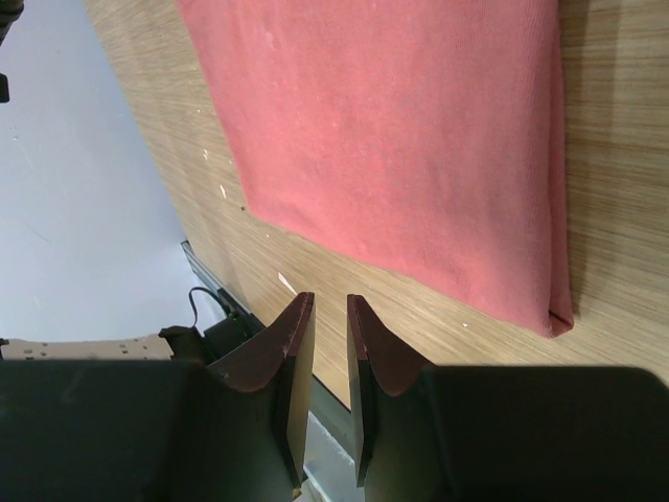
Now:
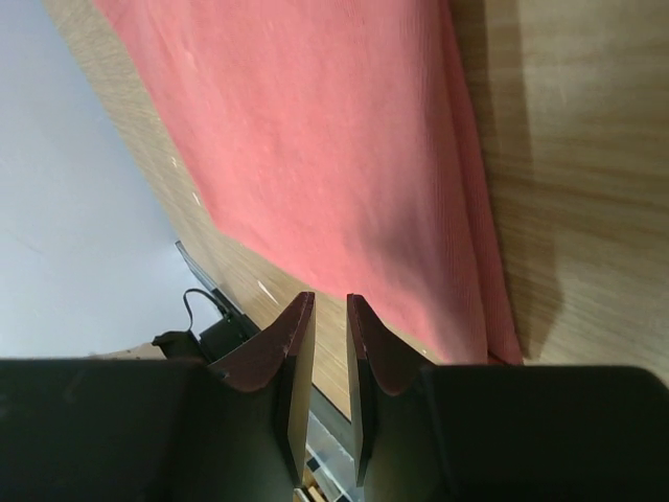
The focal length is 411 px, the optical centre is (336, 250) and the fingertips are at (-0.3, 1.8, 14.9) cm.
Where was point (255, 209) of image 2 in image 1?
[306, 190]
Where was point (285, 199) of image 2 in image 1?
[347, 172]
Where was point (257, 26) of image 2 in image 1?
[358, 7]
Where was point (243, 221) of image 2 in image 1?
[285, 201]
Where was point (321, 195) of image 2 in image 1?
[390, 165]
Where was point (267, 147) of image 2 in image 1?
[336, 123]
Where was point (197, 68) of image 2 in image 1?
[275, 48]
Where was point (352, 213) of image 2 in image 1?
[423, 181]
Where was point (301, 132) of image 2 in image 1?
[381, 104]
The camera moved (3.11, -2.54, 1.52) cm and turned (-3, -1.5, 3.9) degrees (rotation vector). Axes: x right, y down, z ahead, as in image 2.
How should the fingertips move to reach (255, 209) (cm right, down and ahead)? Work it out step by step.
Same point in image 1: (306, 190)
Lens distortion: small
With the camera's turn undone = (306, 190) rotated by (3, 1.5, -3.9) degrees = (312, 170)
Shift in x = 312 − 255 = 57 px
Pixels from centre = 312 − 336 = -24 px
Depth = (focal length × move right − pixels from centre × move ahead) ÷ shift = (411 × 3.11 − (-24) × 1.52) ÷ 57 = (1278.21 − (-36.48)) ÷ 57 = 1314.69 ÷ 57 = 23.1 cm
Right of the camera = (x − centre x) × depth ÷ focal length = (255 − 336) × 23.1 ÷ 411 = -4.6 cm
Down from the camera = (y − centre y) × depth ÷ focal length = (209 − 250) × 23.1 ÷ 411 = -2.3 cm
From the fingertips = (right, down, depth) − fingertips = (-4.6, -2.3, 23.1) − (-0.3, 1.8, 14.9) = (-4.3, -4.1, 8.2) cm
Between the fingers? no
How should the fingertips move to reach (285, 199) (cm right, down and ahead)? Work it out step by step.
Same point in image 1: (347, 172)
Lens distortion: small
With the camera's turn undone = (347, 172) rotated by (3, 1.5, -3.9) degrees = (352, 148)
Shift in x = 352 − 285 = 67 px
Pixels from centre = 352 − 336 = 16 px
Depth = (focal length × move right − pixels from centre × move ahead) ÷ shift = (411 × 3.11 − 16 × 1.52) ÷ 67 = (1278.21 − 24.32) ÷ 67 = 1253.89 ÷ 67 = 18.7 cm
Right of the camera = (x − centre x) × depth ÷ focal length = (285 − 336) × 18.7 ÷ 411 = -2.3 cm
Down from the camera = (y − centre y) × depth ÷ focal length = (199 − 250) × 18.7 ÷ 411 = -2.3 cm
From the fingertips = (right, down, depth) − fingertips = (-2.3, -2.3, 18.7) − (-0.3, 1.8, 14.9) = (-2.0, -4.1, 3.8) cm
Between the fingers? no
